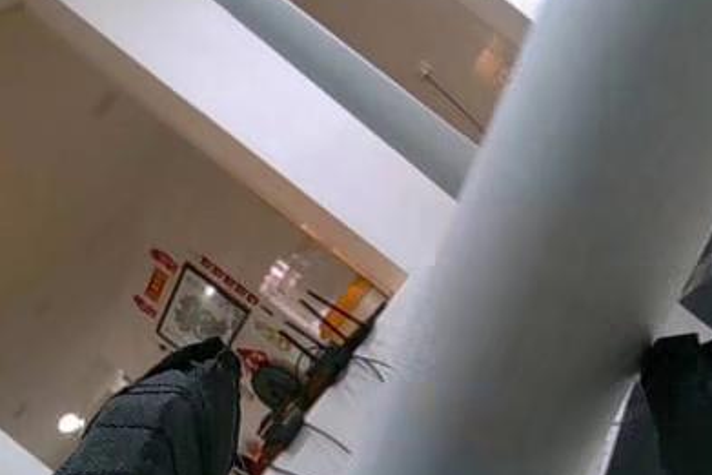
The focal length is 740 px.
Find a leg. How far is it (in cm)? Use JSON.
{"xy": [596, 257], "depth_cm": 8.7}
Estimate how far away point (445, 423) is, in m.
0.094
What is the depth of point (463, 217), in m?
0.093
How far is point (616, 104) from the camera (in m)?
0.082
